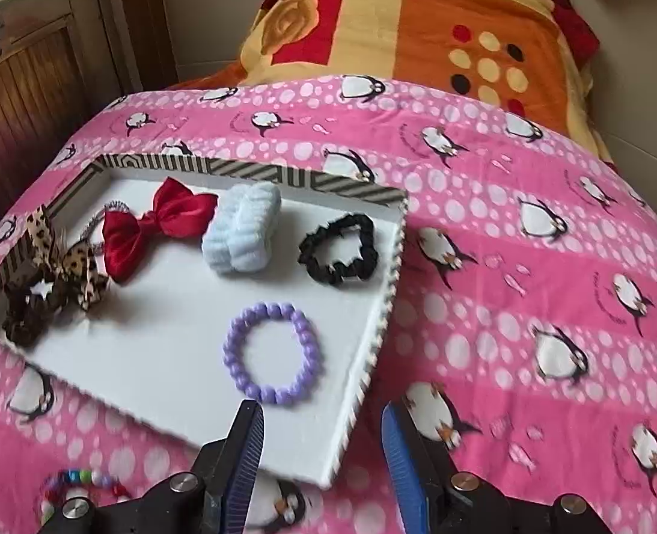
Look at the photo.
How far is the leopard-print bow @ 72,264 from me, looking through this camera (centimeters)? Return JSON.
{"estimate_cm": 22.9}
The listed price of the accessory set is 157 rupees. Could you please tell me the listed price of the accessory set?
157 rupees
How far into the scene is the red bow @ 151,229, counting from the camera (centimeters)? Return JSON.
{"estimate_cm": 28.6}
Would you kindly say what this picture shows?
It shows a robot-style gripper over a penguin-print cover, facing a tray of hair accessories and a beaded loop.
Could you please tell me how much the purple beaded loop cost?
I can't tell its price from the photo.
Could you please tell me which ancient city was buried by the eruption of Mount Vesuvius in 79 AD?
Pompeii
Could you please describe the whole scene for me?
A shallow white tray with a striped rim sits on a pink cover printed with penguins, holding several hair accessories and a beaded loop. A multicoloured beaded loop lies outside the tray, and two gripper fingers reach in from the bottom. An orange patterned blanket is visible in the background.
